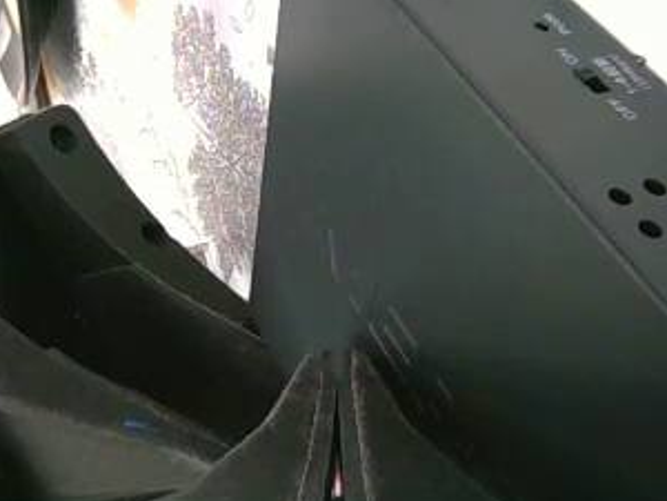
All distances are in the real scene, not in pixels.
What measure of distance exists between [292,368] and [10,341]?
0.185 ft

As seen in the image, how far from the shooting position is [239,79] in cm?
24.4

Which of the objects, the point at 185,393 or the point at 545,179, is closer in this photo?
the point at 545,179

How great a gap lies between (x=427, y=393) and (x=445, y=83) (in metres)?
0.046

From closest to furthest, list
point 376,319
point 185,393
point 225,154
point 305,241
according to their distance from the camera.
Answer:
point 376,319
point 305,241
point 185,393
point 225,154

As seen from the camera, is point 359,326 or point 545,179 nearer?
point 545,179

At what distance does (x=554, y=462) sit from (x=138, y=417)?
93 millimetres

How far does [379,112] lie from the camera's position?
0.124 metres

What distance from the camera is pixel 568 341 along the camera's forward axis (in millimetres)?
96

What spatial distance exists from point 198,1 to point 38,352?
0.128m

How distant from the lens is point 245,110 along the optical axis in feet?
0.801

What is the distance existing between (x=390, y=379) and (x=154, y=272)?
8.1 centimetres

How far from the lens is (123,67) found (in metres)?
0.368

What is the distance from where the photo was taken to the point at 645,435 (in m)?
0.088

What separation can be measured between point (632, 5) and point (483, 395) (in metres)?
0.053

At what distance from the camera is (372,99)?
125 millimetres

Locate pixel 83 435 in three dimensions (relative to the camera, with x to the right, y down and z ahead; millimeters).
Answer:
(-48, 35, 168)

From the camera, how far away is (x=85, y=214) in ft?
0.668

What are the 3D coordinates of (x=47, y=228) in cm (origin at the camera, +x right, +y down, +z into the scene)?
(-6.7, -0.5, 20.8)

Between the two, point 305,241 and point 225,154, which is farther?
point 225,154

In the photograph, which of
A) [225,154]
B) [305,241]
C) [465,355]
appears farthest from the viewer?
[225,154]

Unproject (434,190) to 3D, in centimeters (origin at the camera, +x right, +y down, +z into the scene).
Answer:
(1.3, -0.8, 11.6)

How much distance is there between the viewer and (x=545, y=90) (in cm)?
10.3
